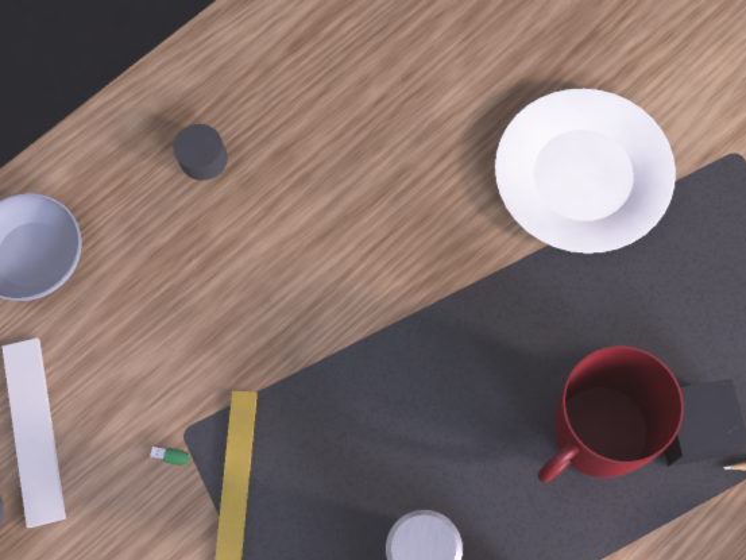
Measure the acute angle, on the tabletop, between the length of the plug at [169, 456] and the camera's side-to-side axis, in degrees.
About 12 deg
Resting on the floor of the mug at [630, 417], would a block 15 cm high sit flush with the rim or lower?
No
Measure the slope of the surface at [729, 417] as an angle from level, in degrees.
About 0 deg
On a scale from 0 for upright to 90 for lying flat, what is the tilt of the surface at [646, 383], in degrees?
About 3 deg
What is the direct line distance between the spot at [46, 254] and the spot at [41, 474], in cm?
About 20 cm
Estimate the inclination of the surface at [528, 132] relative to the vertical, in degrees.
About 73 deg
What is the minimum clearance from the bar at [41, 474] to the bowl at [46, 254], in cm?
About 3 cm
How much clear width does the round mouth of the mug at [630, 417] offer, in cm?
About 9 cm
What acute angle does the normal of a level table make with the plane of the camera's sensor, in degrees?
About 70 deg
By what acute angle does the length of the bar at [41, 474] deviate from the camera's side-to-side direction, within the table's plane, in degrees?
About 77 deg
